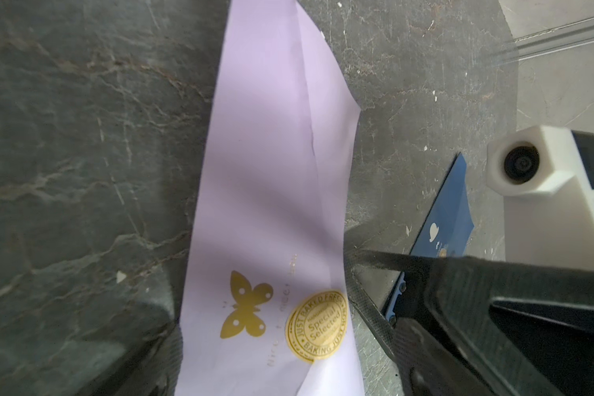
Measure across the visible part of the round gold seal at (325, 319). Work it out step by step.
True span ≈ 3.7 cm
Endpoints: (292, 350), (346, 301)
Span in the image = √((346 - 292)² + (350 - 301)²) = 73 px
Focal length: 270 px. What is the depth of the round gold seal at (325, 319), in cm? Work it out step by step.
Distance = focal length × true span / span in the image = 270 × 3.7 / 73 = 13.7 cm
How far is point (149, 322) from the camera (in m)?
0.09
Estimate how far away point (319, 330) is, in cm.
13.8
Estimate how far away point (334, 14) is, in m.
0.15
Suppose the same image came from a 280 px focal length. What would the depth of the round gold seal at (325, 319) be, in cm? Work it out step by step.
Distance = focal length × true span / span in the image = 280 × 3.7 / 73 = 14.2 cm
